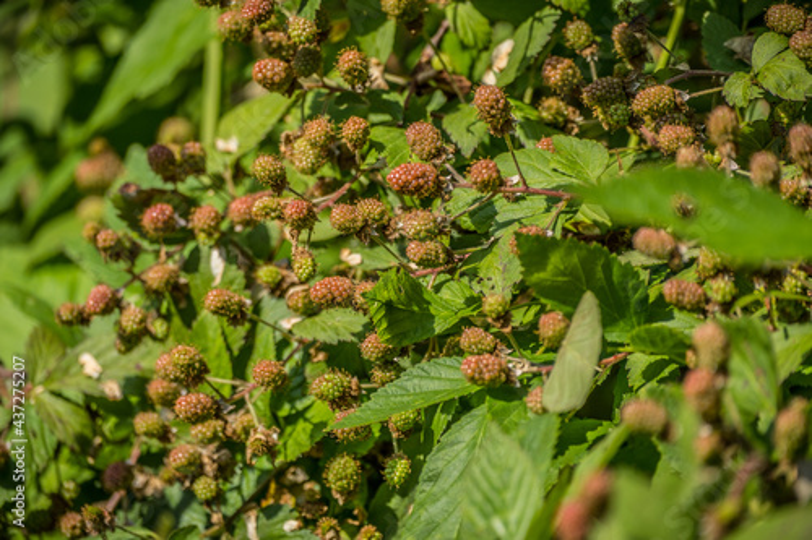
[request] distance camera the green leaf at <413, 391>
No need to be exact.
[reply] about 380 mm
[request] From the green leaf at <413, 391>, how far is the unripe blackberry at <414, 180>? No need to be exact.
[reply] about 69 mm
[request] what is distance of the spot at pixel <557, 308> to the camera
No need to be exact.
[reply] about 360 mm
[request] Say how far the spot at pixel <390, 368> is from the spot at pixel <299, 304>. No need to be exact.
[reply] about 47 mm
